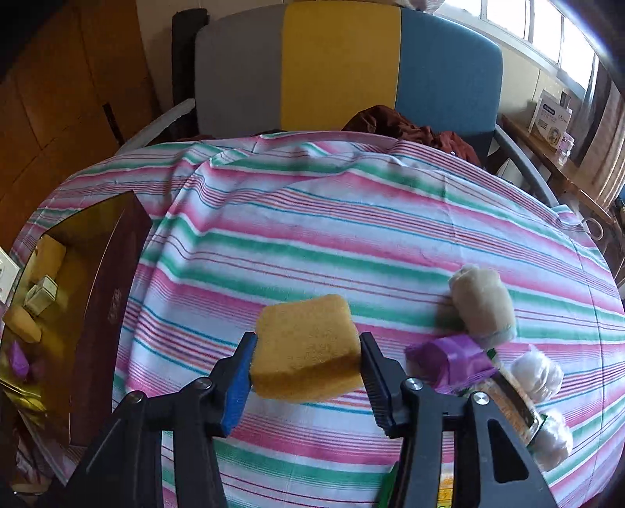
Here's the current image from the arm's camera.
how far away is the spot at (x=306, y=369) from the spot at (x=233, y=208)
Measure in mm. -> 216
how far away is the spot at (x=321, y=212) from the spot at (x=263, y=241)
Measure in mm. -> 71
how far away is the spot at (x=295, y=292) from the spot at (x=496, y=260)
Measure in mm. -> 239
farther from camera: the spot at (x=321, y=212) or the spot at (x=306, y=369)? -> spot at (x=321, y=212)
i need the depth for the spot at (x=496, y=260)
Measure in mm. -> 221
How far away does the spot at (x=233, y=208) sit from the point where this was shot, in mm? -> 260
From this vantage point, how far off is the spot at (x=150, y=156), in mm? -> 362
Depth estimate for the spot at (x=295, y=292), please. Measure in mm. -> 205
